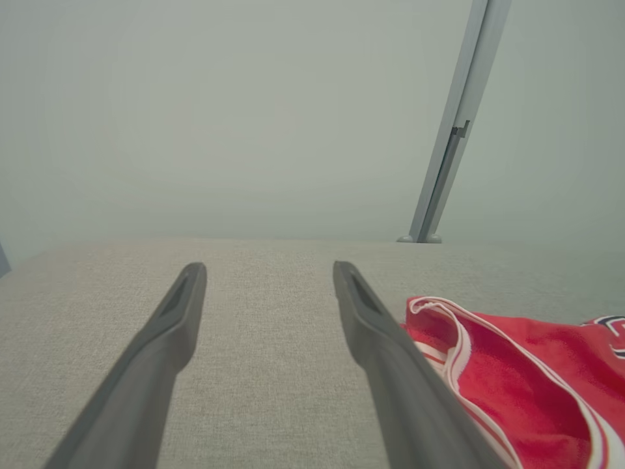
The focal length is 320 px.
Need to know if pixel (x=556, y=185) is further from the camera than pixel (x=254, y=352).
Answer:
yes
Please tell me the depth of pixel (x=417, y=27) as seen from the camera. I need it in inches.
Answer:
~23.7 inches
Where along the depth axis is pixel (x=90, y=55), counting from the camera, in inches?
Answer:
~19.9 inches
Please determine how far apart pixel (x=254, y=352) and pixel (x=229, y=319) are. I need it in inches.
Answer:
~1.8 inches
Given pixel (x=359, y=298) and pixel (x=229, y=319), return the one farther from the camera.
Answer:
pixel (x=229, y=319)
Is pixel (x=311, y=43) at less than 13 inches from the camera?
Answer:
no
